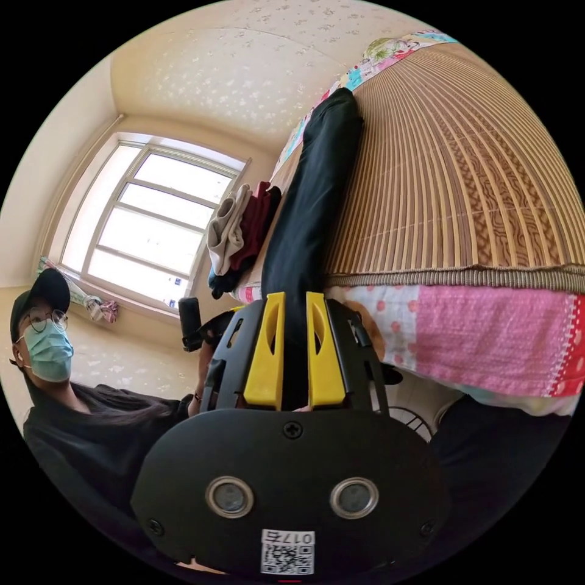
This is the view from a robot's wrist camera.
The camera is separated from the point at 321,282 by 0.177 m.
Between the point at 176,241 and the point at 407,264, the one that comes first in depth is the point at 407,264.
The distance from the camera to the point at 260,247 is 0.507 m.
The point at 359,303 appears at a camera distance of 0.128 m.
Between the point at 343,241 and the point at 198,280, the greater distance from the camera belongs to the point at 198,280.
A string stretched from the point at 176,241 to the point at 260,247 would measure 1.350 m.
